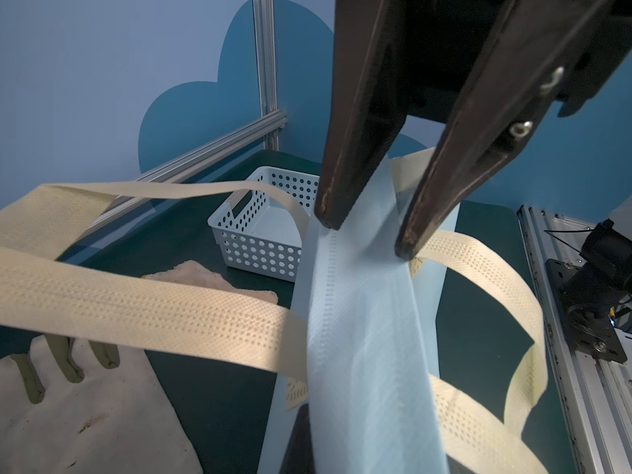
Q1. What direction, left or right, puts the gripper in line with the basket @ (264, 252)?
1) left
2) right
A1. 1

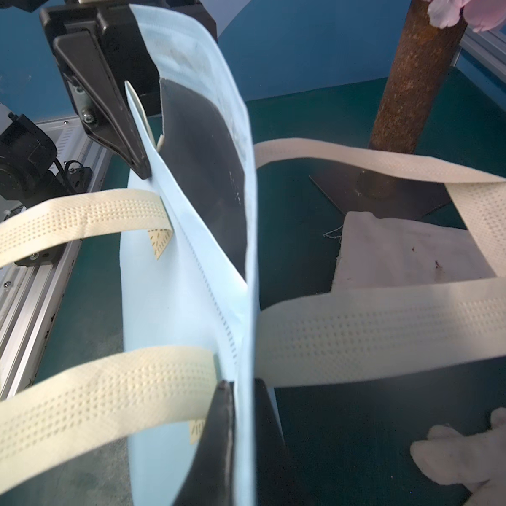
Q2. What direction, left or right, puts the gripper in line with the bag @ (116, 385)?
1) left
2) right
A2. 1

